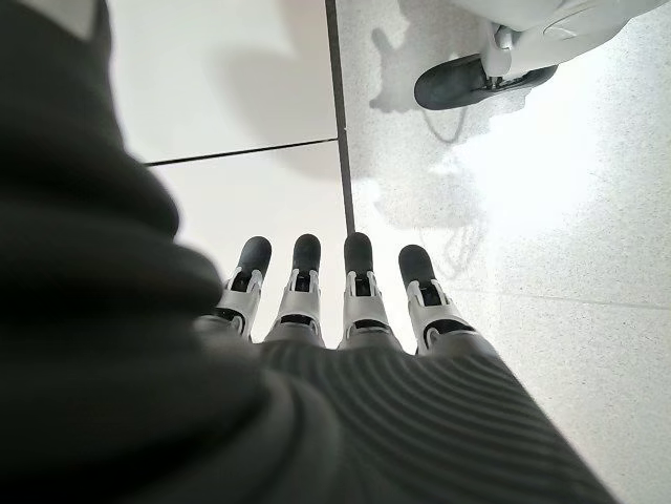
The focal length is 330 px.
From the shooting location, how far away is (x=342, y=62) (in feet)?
1.886

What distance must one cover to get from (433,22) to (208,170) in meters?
0.437

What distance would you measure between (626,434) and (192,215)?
743mm

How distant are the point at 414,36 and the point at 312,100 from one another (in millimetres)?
194

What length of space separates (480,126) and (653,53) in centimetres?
20.9

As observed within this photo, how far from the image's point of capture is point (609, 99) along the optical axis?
46.1 centimetres

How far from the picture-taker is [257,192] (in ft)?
1.298

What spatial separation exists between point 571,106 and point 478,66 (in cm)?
14.9

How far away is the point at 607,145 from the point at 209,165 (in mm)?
536

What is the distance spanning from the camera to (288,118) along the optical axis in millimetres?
457

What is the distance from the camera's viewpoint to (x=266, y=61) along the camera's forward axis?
0.414 m

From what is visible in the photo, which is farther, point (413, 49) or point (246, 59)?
point (413, 49)

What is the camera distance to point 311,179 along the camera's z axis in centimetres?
50.9

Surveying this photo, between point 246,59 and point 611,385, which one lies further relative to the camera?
point 611,385

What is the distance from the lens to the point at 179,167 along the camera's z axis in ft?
0.984

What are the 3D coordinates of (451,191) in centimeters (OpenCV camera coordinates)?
(22.9, -6.9, 55.5)

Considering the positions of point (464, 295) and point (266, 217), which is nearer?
point (266, 217)

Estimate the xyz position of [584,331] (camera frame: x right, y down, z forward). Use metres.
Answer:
(0.427, 0.155, 0.536)

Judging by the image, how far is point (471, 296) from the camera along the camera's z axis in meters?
0.584

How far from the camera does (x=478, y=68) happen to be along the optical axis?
0.456 meters

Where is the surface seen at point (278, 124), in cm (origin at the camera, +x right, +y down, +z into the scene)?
(-4.7, -14.3, 43.5)
